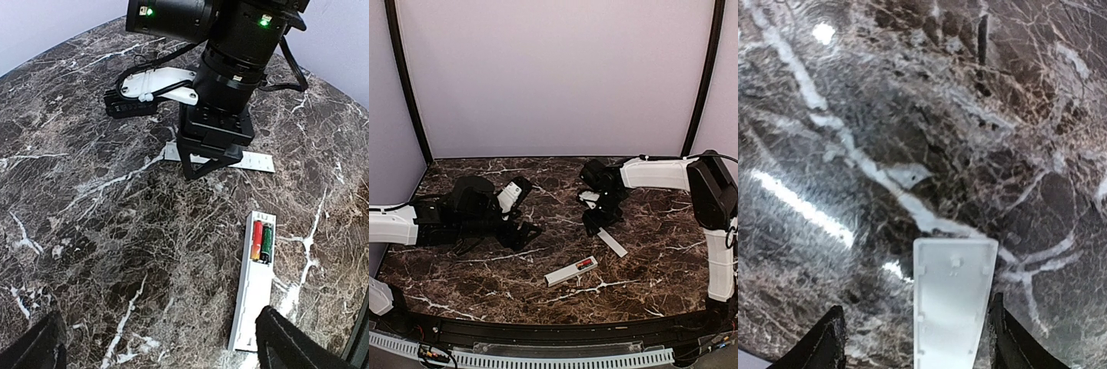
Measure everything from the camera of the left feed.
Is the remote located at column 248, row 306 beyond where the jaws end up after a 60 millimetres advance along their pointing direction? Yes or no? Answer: Yes.
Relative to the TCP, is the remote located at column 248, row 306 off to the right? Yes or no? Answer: Yes.
